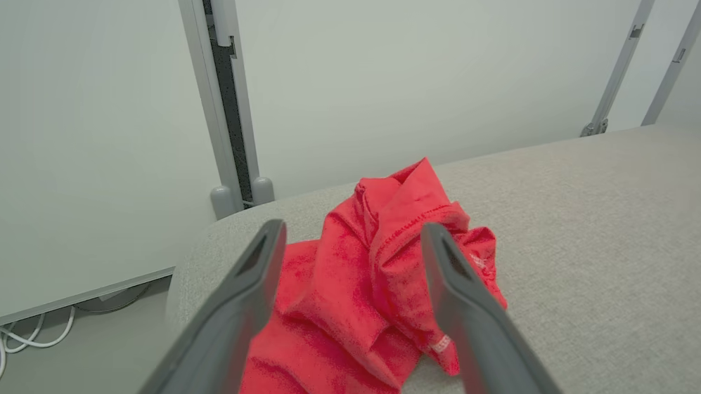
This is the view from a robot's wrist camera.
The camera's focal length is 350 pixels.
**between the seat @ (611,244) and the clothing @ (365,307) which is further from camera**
seat

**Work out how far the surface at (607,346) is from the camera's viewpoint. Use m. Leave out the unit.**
0.240

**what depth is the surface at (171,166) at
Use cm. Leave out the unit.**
59.8

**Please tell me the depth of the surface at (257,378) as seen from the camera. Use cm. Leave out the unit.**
18.9

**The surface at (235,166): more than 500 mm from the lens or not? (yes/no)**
yes

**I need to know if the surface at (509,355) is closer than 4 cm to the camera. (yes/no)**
no

